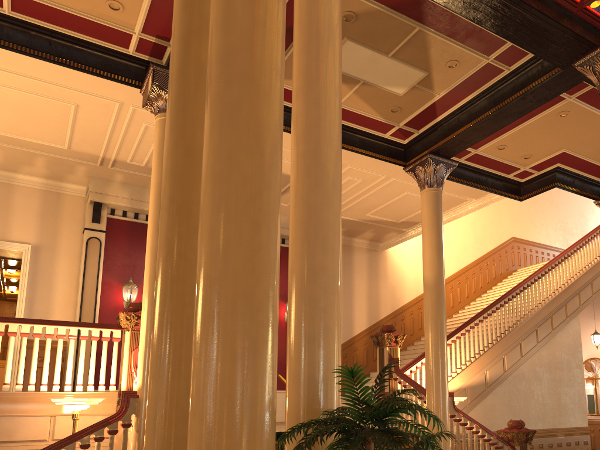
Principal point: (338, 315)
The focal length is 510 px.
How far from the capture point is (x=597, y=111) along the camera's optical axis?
25.0 ft

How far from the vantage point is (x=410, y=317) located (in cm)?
1441

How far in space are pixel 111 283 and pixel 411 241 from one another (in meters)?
8.27

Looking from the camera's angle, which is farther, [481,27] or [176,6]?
[481,27]

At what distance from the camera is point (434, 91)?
712 cm

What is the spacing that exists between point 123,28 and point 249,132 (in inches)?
196

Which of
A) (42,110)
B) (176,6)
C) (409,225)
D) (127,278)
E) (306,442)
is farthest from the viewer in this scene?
(409,225)

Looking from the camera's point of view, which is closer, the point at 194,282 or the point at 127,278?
the point at 194,282

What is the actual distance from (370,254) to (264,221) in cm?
1201

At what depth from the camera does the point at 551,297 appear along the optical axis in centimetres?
1173

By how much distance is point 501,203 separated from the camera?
17258 millimetres

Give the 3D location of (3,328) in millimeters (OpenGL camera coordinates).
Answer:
(-4018, -151, -6089)

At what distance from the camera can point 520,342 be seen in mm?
11019

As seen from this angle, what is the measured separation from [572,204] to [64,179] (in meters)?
17.2

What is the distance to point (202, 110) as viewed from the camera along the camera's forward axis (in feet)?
9.62

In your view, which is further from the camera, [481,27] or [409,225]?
[409,225]

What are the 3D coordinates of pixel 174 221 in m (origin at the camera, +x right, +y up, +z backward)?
(-0.92, 0.52, -2.80)

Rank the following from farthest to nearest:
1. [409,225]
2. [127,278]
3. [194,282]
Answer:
1. [409,225]
2. [127,278]
3. [194,282]

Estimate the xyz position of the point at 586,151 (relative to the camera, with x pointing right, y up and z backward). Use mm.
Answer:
(4246, 2861, -8871)

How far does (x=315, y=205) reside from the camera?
3271mm

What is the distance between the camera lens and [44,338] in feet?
31.6

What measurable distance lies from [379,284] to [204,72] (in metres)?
11.2

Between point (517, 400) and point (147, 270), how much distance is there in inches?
316
